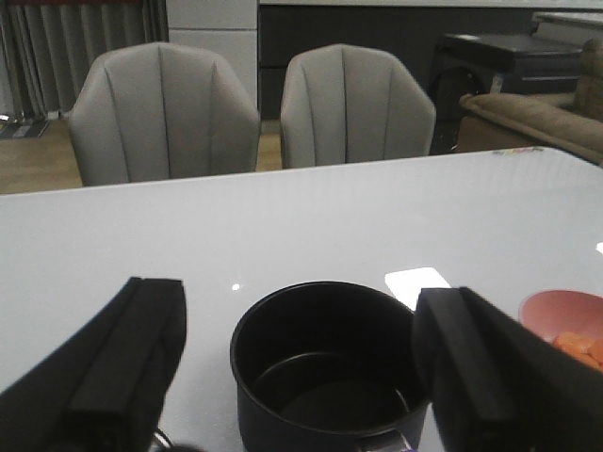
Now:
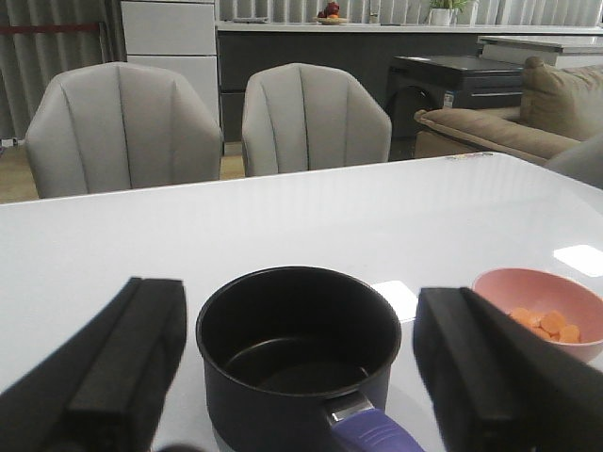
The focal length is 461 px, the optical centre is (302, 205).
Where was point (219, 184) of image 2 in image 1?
[254, 176]
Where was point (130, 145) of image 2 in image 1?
[169, 128]
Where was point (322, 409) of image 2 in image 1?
[356, 446]
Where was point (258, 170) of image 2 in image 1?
[295, 158]
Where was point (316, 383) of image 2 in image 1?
[348, 404]
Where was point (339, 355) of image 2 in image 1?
[373, 375]
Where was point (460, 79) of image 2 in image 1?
[511, 61]
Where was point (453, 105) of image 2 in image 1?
[502, 90]
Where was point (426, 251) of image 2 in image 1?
[468, 260]
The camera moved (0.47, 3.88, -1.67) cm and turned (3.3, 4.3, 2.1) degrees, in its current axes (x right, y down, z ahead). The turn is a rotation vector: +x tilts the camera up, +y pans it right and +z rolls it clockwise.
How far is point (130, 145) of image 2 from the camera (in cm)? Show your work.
Match in image 1: (169, 128)
Lens distortion: small
Without the rotation = (169, 128) rotated by (-3.3, -4.3, -2.1) degrees = (129, 159)
Parallax in y = 159 − 145 = 14 px
Pixels from centre = 159 − 205 = -46 px
Depth = (focal length × move down − pixels from centre × move ahead) / parallax = (461 × 3.88 − (-46) × (-1.67)) / 14 = (1788.68 − 76.82) / 14 = 1711.86 / 14 = 122.3 cm
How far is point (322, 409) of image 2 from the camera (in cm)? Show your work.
Match in image 1: (356, 446)
Lens distortion: small
Without the rotation = (356, 446) rotated by (-3.3, -4.3, -2.1) degrees = (332, 478)
Parallax in y = 478 − 409 = 69 px
Pixels from centre = 478 − 205 = 273 px
Depth = (focal length × move down − pixels from centre × move ahead) / parallax = (461 × 3.88 − 273 × (-1.67)) / 69 = (1788.68 − (-455.91)) / 69 = 2244.59 / 69 = 32.5 cm
